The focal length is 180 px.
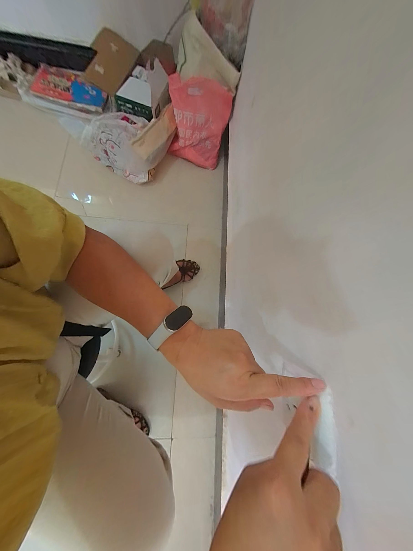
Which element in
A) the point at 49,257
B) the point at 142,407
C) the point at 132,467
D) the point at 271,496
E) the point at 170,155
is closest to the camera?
the point at 271,496

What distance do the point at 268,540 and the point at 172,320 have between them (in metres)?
0.17

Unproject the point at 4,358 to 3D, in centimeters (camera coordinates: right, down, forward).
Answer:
(-20.3, 8.3, 17.9)

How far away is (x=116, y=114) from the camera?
2.135 feet

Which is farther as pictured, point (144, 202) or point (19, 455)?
point (144, 202)

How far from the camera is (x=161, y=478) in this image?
1.027ft

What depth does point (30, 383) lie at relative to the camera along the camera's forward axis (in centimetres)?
21.1

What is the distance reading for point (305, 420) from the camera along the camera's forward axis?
0.546ft

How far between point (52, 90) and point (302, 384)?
1.26 m

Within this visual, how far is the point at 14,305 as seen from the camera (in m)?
0.18

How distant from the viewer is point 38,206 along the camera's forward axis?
0.18 metres

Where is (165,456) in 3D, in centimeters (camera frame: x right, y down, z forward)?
(-8.3, 36.3, 35.9)

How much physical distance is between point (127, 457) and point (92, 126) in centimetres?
94.3

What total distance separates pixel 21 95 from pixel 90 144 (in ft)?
1.30

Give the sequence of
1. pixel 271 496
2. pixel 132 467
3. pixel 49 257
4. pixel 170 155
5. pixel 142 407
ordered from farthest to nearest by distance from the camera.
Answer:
1. pixel 170 155
2. pixel 142 407
3. pixel 132 467
4. pixel 49 257
5. pixel 271 496

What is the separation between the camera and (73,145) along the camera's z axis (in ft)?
2.60

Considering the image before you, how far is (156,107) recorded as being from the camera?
0.76 m

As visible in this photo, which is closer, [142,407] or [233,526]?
[233,526]

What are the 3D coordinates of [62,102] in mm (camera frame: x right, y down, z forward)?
(-591, -708, 733)

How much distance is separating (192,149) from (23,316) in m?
0.88

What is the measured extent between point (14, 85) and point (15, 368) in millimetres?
1144

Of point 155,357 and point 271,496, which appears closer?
point 271,496

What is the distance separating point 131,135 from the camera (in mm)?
685
